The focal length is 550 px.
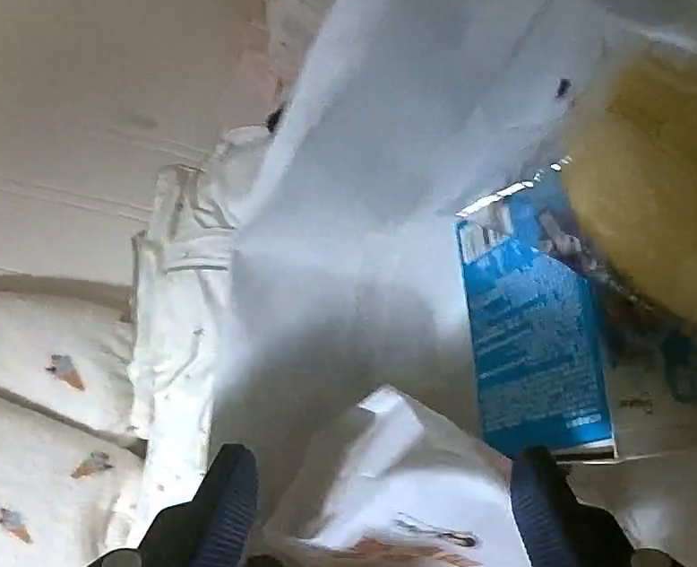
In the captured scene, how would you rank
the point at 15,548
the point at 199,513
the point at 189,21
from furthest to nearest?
the point at 189,21, the point at 15,548, the point at 199,513

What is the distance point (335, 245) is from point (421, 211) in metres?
0.05

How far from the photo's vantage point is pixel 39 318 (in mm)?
533

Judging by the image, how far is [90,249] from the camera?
0.61 m

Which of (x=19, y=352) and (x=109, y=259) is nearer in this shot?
(x=19, y=352)

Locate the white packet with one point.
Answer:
(417, 526)

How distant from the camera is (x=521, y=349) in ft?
0.61

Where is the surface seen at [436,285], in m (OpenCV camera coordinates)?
(0.047, 0.001, 0.295)

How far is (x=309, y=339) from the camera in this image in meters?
0.28

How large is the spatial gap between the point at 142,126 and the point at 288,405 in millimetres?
508

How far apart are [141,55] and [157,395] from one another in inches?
16.97

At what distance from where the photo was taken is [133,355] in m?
0.53

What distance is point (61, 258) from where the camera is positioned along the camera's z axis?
0.59m

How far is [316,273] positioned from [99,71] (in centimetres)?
52.2

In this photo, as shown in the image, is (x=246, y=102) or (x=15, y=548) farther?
(x=246, y=102)

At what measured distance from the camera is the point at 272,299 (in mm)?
281

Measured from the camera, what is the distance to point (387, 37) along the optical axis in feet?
0.63

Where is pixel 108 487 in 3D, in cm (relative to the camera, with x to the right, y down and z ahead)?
(-26.7, 21.9, 54.4)
